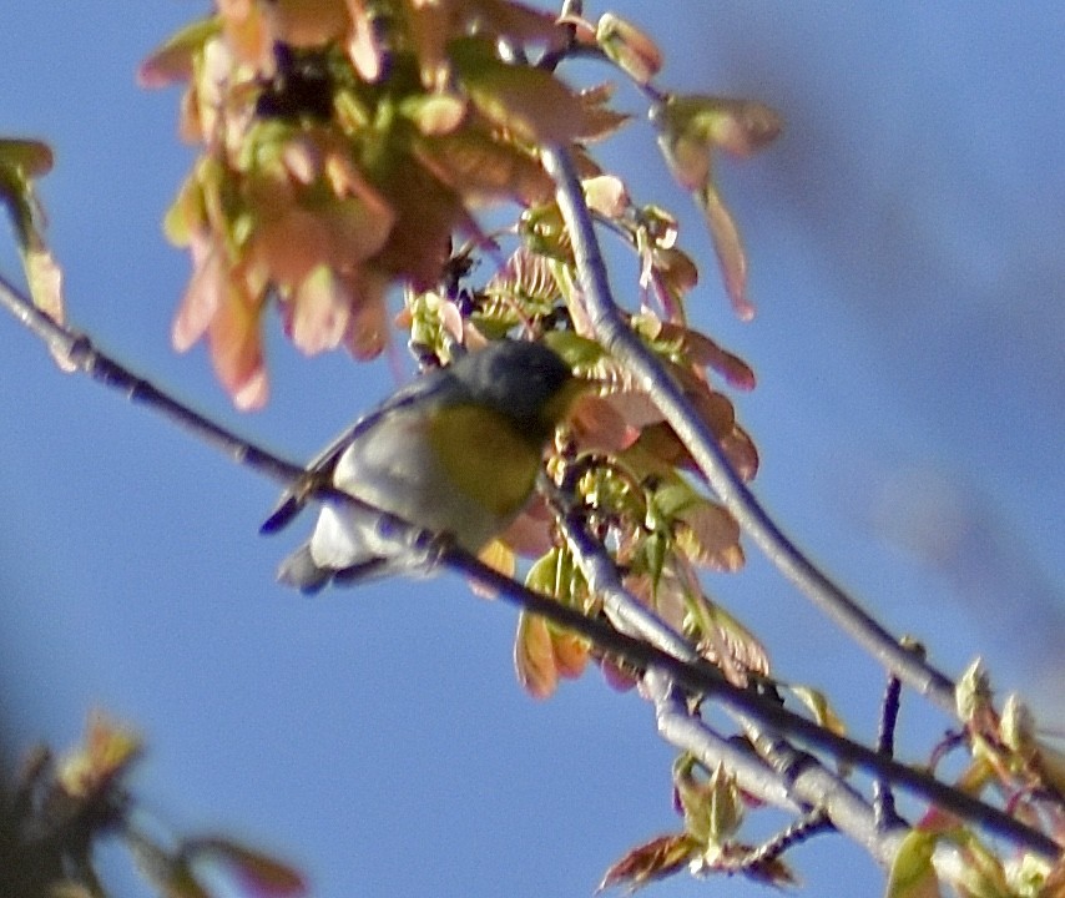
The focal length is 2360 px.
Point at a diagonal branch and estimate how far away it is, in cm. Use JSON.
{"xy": [711, 450], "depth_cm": 53.5}
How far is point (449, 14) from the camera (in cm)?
44.2
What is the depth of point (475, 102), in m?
0.45
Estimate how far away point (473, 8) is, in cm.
44.9
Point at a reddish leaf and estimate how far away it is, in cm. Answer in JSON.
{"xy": [727, 250], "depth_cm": 52.8}
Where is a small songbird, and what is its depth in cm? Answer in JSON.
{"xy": [434, 462], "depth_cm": 68.8}
